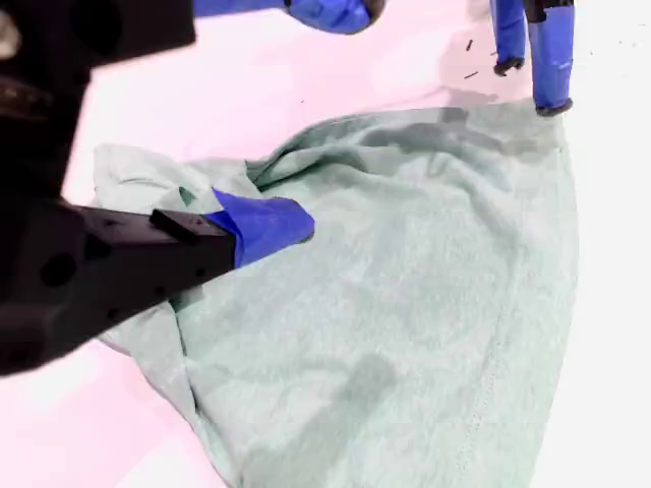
Query: Looking at this photo, is the spot at pixel (101, 378) farther from the camera than the spot at pixel (315, 106)?
Result: No
Query: Could you estimate how far the spot at pixel (113, 416) is from the camera?
Result: The depth is 181 millimetres.
Query: the spot at pixel (233, 145) further than 150 millimetres from cam
Result: Yes
Query: Compare the spot at pixel (98, 402) with the spot at pixel (583, 470): which one is closer to the camera?
Result: Should be the spot at pixel (583, 470).
Query: How long would a straight line from the spot at pixel (98, 402) to the spot at pixel (233, 145) be?
Result: Around 167 millimetres.
Query: please estimate depth for the spot at pixel (60, 471)
Result: Roughly 173 millimetres from the viewpoint.
